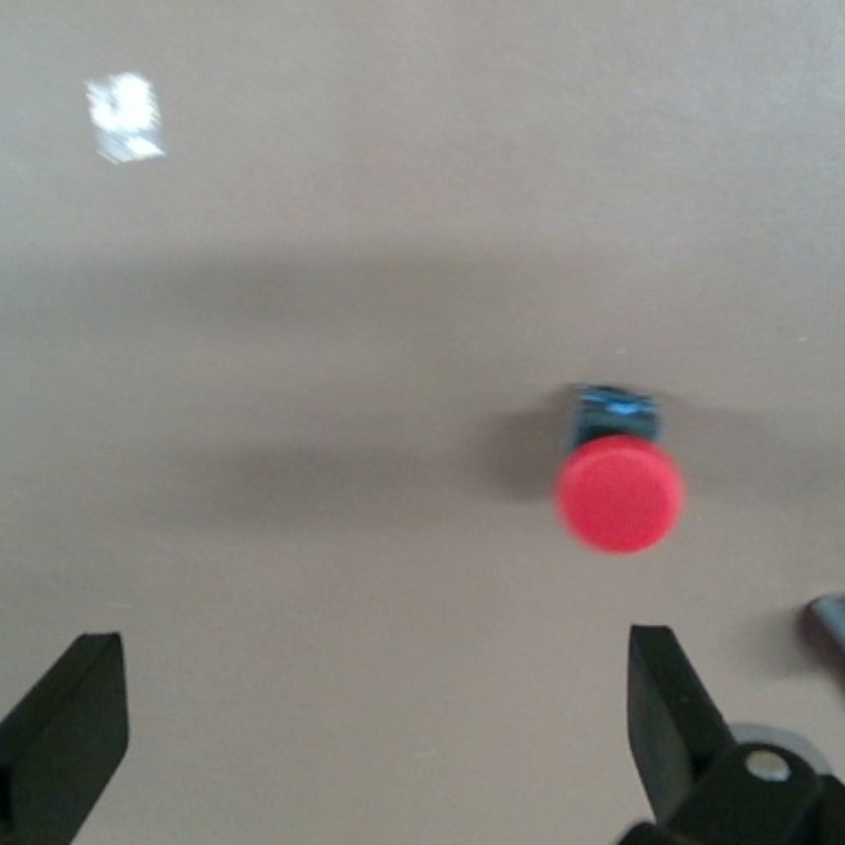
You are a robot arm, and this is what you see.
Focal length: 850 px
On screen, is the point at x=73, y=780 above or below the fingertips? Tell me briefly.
The point at x=73, y=780 appears below the fingertips in the picture.
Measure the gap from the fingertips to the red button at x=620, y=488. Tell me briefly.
Estimated at 12.1 centimetres.
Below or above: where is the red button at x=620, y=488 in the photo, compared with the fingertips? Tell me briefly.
In the photo, the red button at x=620, y=488 is above the fingertips.
